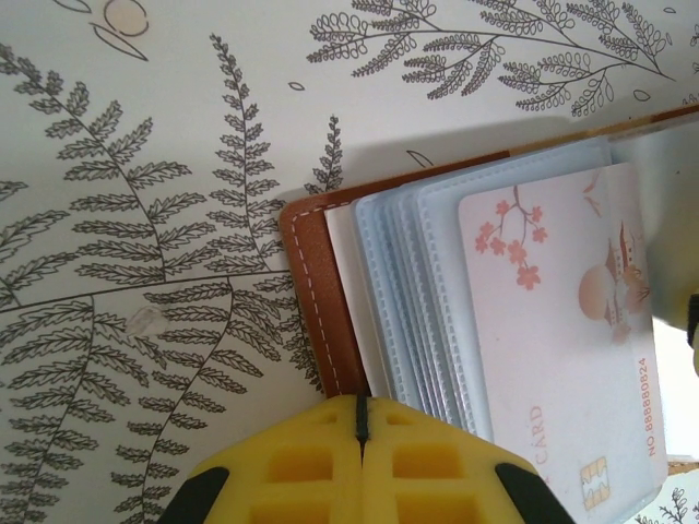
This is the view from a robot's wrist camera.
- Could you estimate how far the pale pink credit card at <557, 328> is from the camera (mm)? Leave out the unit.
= 94
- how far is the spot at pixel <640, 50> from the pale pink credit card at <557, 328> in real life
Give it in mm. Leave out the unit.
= 89
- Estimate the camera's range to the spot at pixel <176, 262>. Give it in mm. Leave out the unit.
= 84
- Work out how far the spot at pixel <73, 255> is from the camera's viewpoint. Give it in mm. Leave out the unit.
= 78
